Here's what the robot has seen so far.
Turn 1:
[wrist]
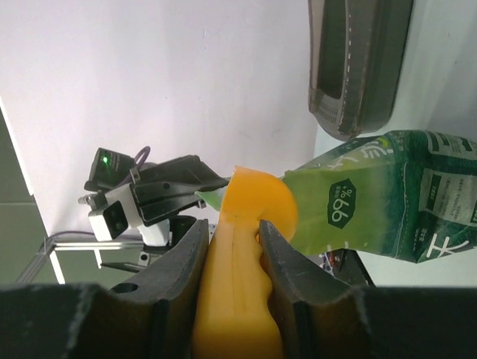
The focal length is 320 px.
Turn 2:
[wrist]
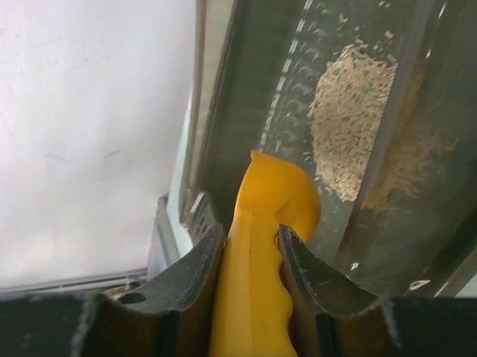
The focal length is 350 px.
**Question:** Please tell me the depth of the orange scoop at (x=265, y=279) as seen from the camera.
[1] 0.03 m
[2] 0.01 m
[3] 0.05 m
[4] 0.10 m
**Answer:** [4] 0.10 m

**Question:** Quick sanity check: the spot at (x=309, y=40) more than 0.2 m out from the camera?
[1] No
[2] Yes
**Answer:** [2] Yes

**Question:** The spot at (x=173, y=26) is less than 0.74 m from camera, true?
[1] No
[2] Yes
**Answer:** [2] Yes

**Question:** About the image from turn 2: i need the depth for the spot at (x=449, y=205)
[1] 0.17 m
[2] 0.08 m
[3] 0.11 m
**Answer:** [3] 0.11 m

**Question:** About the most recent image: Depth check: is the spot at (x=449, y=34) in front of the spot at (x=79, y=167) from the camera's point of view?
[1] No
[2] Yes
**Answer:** [2] Yes

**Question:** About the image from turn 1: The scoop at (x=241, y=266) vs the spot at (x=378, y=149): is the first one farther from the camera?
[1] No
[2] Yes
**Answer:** [1] No

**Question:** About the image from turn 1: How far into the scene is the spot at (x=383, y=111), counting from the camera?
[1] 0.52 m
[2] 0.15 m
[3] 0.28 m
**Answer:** [1] 0.52 m

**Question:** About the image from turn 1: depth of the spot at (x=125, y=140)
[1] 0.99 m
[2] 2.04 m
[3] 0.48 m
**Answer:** [1] 0.99 m

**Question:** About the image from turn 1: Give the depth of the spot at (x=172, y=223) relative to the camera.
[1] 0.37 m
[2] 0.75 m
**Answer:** [2] 0.75 m

